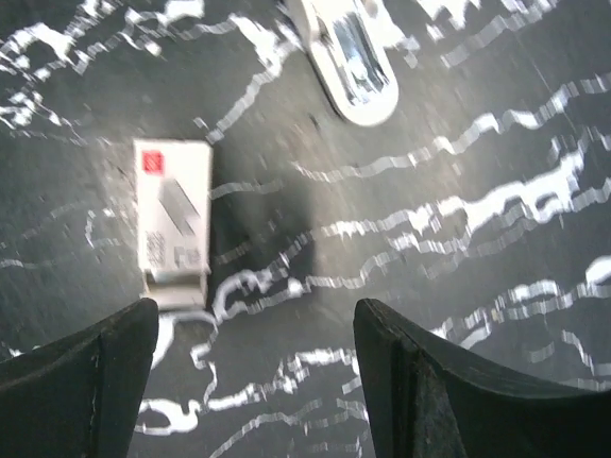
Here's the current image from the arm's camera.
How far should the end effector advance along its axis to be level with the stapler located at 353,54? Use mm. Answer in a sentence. Counting only the direction the gripper points, the stapler located at 353,54 is ahead of the jaw tips by 95 mm.
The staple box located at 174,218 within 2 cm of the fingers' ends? No
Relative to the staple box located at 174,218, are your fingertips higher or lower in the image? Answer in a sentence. The fingertips are lower in the image.
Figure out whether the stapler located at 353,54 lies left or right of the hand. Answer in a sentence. The lateral correction needed for the stapler located at 353,54 is to the right.
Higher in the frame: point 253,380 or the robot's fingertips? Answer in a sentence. In the frame, the robot's fingertips appear higher than point 253,380.
